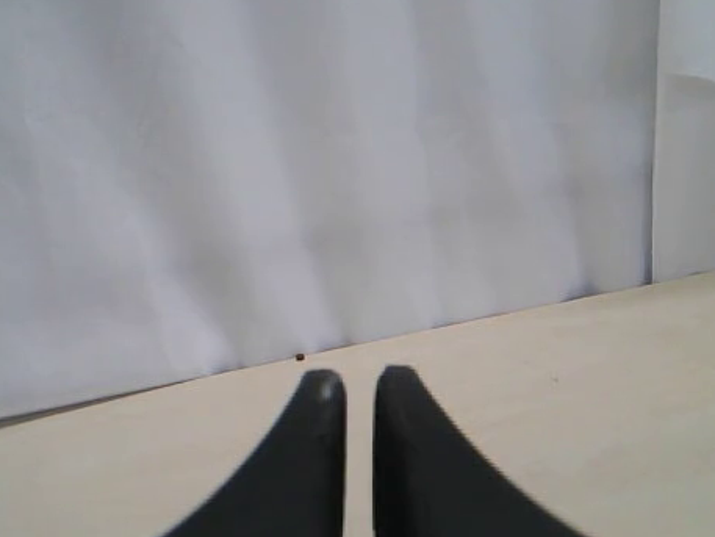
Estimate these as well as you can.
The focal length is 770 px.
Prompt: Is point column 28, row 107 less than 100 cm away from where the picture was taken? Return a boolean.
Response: true

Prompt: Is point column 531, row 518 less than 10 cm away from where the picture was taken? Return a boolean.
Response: true

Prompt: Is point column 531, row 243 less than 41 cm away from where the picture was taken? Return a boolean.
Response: false

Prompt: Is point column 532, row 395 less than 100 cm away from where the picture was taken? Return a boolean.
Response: true

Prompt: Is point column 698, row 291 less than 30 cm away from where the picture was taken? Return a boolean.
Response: false

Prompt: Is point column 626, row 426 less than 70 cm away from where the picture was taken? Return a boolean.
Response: true

